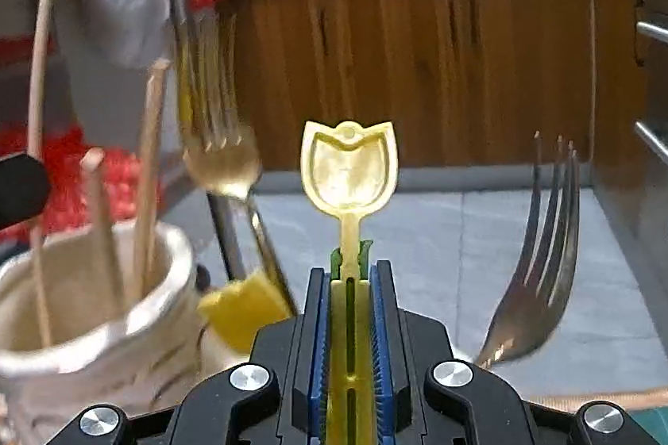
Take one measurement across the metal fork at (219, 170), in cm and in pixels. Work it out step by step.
True size ≈ 2.4 cm
Opposite edges: (191, 177), (261, 162)
Size in pixels = √((261 − 191)² + (177 − 162)²) = 72 px
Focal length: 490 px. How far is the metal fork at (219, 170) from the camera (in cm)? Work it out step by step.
Depth = focal length × true size / size in pixels = 490 × 2.4 / 72 = 16.3 cm
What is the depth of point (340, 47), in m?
1.51
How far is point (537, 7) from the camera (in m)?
1.34
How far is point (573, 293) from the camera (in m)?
1.05
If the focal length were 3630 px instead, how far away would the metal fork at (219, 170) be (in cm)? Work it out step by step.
Depth = focal length × true size / size in pixels = 3630 × 2.4 / 72 = 121.0 cm
